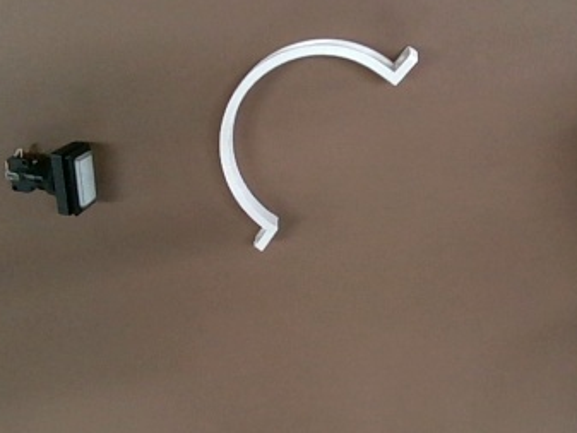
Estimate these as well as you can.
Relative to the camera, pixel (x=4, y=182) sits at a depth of 560 mm.
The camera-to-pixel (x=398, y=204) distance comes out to 553 mm.
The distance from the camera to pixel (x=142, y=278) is 591 mm.
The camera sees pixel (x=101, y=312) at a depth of 606 mm.
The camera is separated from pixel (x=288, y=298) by 593 mm.
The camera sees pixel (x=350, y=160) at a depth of 539 mm.
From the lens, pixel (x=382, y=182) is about 545 mm away.
